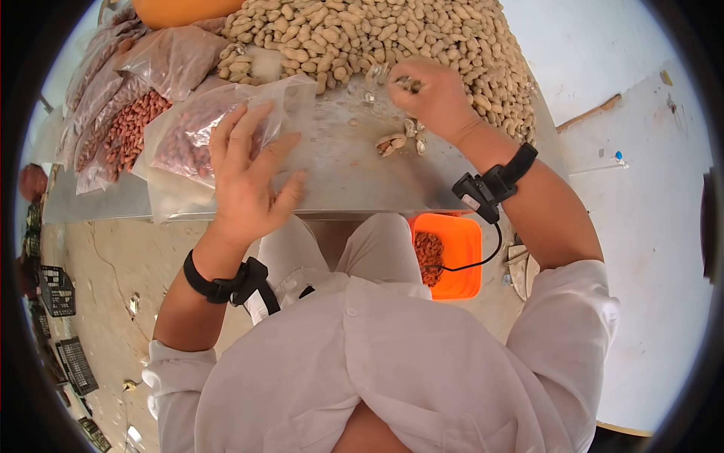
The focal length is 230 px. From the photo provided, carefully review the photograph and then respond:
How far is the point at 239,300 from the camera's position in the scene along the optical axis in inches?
10.85

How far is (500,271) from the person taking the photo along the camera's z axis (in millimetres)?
1265

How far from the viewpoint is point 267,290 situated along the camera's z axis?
0.457 metres

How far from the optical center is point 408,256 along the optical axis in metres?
0.559

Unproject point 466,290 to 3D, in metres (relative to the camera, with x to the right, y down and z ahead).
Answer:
(0.413, 0.266, 0.868)

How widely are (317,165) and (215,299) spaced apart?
0.207m

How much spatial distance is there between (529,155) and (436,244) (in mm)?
922

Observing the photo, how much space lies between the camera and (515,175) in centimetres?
19.9

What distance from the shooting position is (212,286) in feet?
0.695

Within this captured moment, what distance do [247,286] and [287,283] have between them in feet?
0.641

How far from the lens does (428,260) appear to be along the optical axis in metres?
1.053

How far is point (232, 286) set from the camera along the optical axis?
0.231 m

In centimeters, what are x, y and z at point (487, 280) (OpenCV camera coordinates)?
(72.8, 32.7, 123.0)

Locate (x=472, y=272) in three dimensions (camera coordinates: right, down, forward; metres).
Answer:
(0.424, 0.186, 0.844)

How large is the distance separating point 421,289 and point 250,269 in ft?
1.167

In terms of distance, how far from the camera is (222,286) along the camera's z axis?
217 mm

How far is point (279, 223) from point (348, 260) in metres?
0.390

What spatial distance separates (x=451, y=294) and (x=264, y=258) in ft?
2.526
